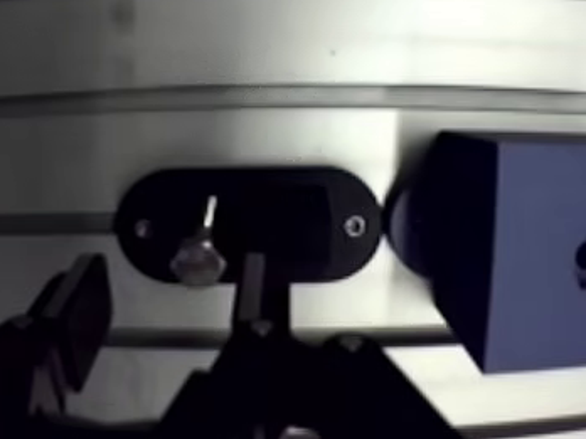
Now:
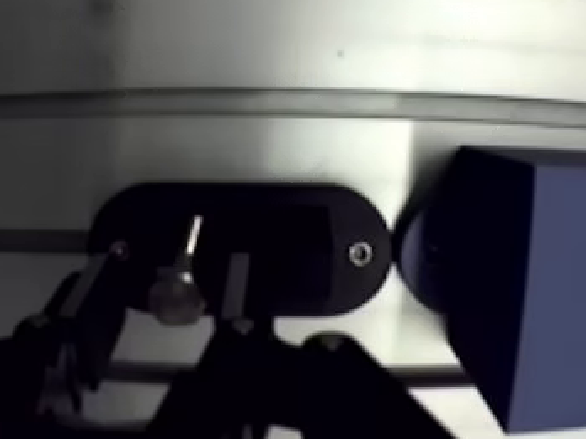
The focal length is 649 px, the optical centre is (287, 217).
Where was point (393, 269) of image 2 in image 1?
[383, 240]
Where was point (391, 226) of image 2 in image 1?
[381, 202]
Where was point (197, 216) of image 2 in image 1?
[212, 196]
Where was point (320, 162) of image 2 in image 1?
[318, 147]
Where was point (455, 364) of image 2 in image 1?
[441, 323]
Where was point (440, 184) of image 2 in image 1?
[423, 164]
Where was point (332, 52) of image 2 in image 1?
[326, 52]
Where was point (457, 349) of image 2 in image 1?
[442, 309]
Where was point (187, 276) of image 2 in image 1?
[207, 244]
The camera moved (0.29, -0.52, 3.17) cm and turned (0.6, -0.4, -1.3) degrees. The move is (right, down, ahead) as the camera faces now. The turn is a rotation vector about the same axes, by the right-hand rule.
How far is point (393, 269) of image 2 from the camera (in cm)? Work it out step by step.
Match in image 1: (383, 240)
Lens distortion: small
With the camera's turn undone = (383, 240) rotated by (-0.6, 0.4, 1.3) degrees = (387, 249)
Disparity in y = 249 − 269 = -20 px
Pixels from centre = 249 − 217 = 32 px
Depth = (focal length × move down − pixels from centre × move ahead) / disparity = (649 × (-0.52) − 32 × 3.17) / (-20) = (-337.48 − 101.44) / (-20) = -438.92 / (-20) = 21.9 cm
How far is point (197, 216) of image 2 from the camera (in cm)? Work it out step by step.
Match in image 1: (212, 196)
Lens distortion: small
With the camera's turn undone = (212, 196) rotated by (-0.6, 0.4, 1.3) degrees = (217, 201)
Disparity in x = 217 − 197 = 20 px
Pixels from centre = 217 − 287 = -70 px
Depth = (focal length × move right − pixels from centre × move ahead) / disparity = (649 × 0.29 − (-70) × 3.17) / 20 = (188.21 − (-221.9)) / 20 = 410.11 / 20 = 20.5 cm
